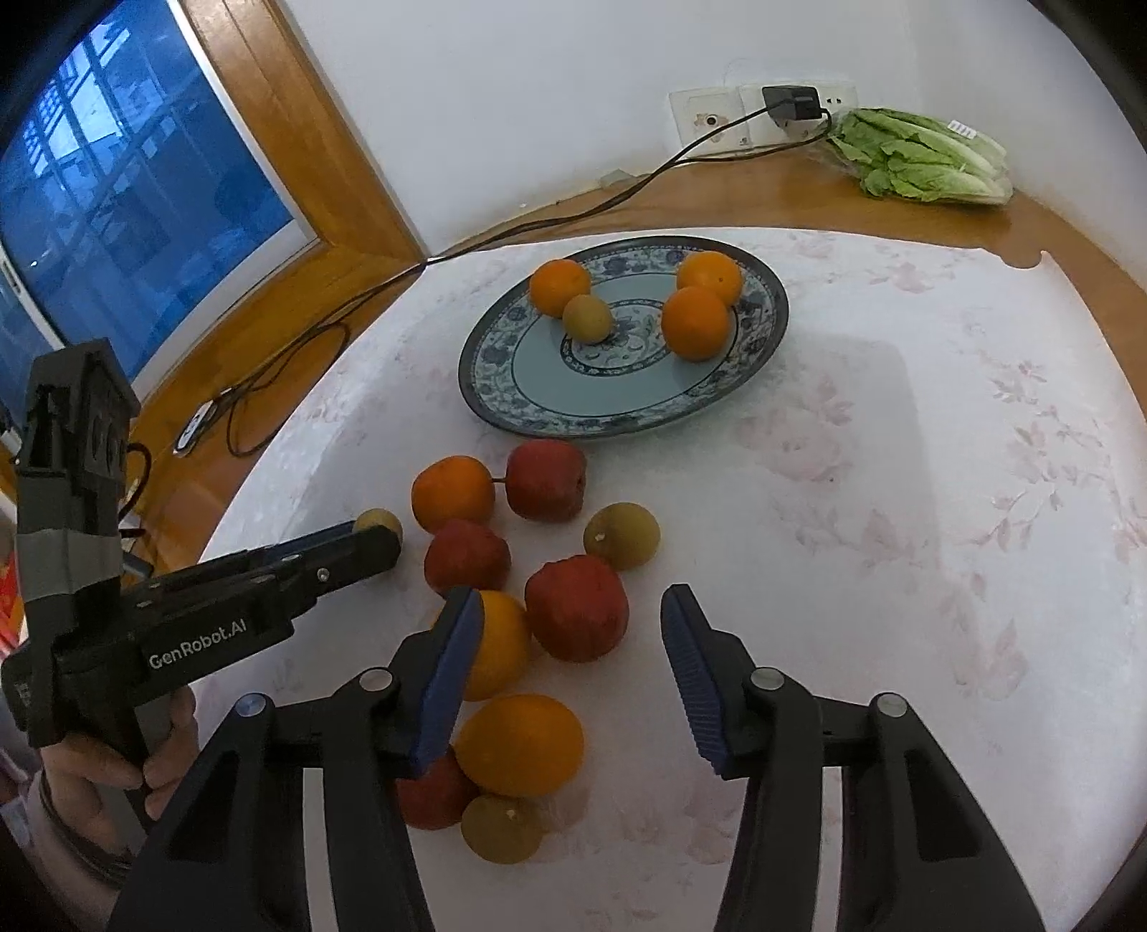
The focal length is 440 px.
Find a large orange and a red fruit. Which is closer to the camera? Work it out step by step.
Large orange: pixel (523, 745), depth ≈ 10.4 cm
Red fruit: pixel (575, 600), depth ≈ 12.6 cm
Compare the depths: 10.4 < 12.6
Closer to the camera: large orange
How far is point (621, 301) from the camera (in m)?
0.25
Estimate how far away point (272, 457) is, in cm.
29.7
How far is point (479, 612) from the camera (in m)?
0.11
